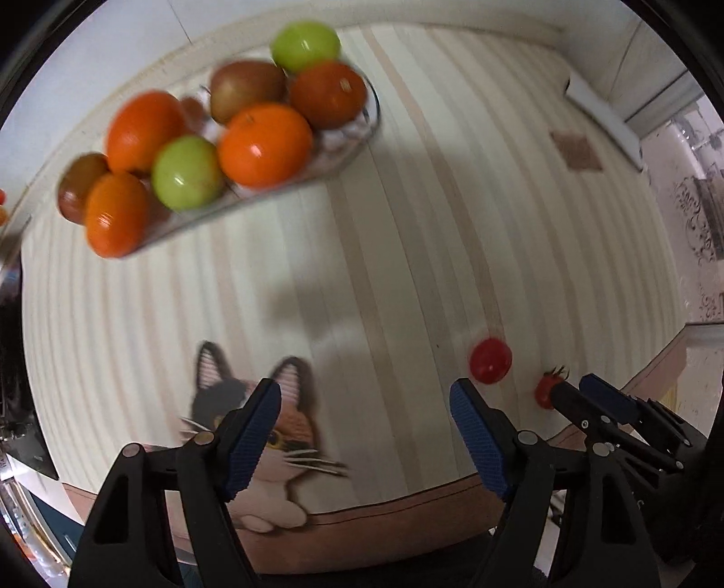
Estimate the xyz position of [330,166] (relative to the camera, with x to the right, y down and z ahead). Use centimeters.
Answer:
(-2.2, -9.4, 16.8)

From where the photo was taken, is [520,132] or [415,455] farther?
[520,132]

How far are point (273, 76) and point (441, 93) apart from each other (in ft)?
0.514

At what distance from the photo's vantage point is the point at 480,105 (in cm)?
20.0

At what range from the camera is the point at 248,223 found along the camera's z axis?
0.613 ft

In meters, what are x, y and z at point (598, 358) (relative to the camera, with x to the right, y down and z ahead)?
(0.215, 0.047, 0.183)

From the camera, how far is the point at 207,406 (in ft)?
0.577

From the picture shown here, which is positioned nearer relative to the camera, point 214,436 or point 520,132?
point 214,436

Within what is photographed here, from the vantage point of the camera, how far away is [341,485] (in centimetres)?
17.3

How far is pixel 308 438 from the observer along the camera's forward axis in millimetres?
175

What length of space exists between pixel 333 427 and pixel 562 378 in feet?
0.577

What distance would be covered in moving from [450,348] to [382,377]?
1.99 inches

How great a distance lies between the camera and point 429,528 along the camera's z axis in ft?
0.556

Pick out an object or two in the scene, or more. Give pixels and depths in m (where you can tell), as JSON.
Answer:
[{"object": "cat-shaped mat", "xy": [289, 429], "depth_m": 0.176}, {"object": "glass dish", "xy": [368, 118]}]

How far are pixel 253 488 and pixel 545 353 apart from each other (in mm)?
253

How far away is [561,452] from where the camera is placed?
63mm

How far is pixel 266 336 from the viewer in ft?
0.593

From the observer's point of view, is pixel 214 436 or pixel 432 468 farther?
pixel 432 468
